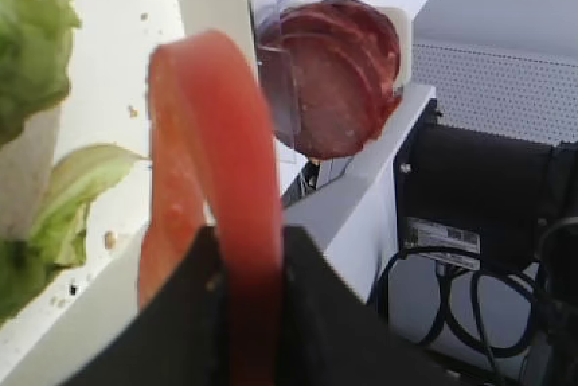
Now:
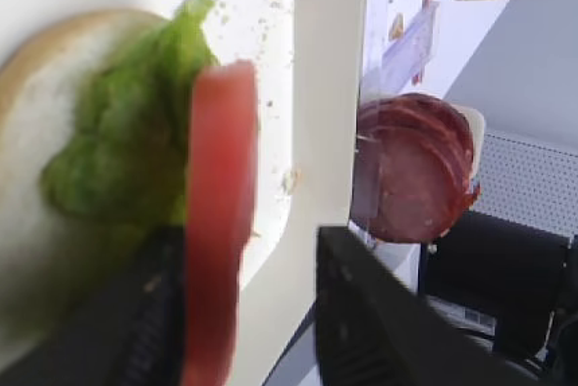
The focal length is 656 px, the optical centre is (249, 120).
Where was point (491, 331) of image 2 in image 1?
[476, 248]
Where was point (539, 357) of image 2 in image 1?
[528, 272]
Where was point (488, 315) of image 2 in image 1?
[471, 232]
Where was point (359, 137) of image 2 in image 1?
[264, 48]
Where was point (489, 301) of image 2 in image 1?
[471, 218]
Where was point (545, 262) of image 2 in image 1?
[525, 173]
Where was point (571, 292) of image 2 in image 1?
[554, 201]
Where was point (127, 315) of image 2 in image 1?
on the gripper
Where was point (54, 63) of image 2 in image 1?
out of view
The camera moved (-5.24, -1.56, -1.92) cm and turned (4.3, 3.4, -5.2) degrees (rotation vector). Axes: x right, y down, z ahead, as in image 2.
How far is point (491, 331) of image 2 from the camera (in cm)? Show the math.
Same point in image 1: (476, 248)
Lens distortion: small
With the camera's turn undone = (476, 248) rotated by (-4.3, -3.4, 5.2) degrees = (422, 316)
Parallax in x = 422 − 491 = -69 px
Pixels from centre = 422 − 249 = 173 px
Depth = (focal length × move right − pixels from centre × move ahead) ÷ parallax = (656 × (-5.24) − 173 × (-1.92)) ÷ (-69) = (-3437.44 − (-332.16)) ÷ (-69) = -3105.28 ÷ (-69) = 45.0 cm
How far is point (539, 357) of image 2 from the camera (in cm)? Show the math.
Same point in image 1: (528, 272)
Lens distortion: small
With the camera's turn undone = (528, 272) rotated by (-4.3, -3.4, 5.2) degrees = (472, 344)
Parallax in x = 472 − 539 = -67 px
Pixels from centre = 472 − 249 = 223 px
Depth = (focal length × move right − pixels from centre × move ahead) ÷ parallax = (656 × (-5.24) − 223 × (-1.92)) ÷ (-67) = (-3437.44 − (-428.16)) ÷ (-67) = -3009.28 ÷ (-67) = 44.9 cm
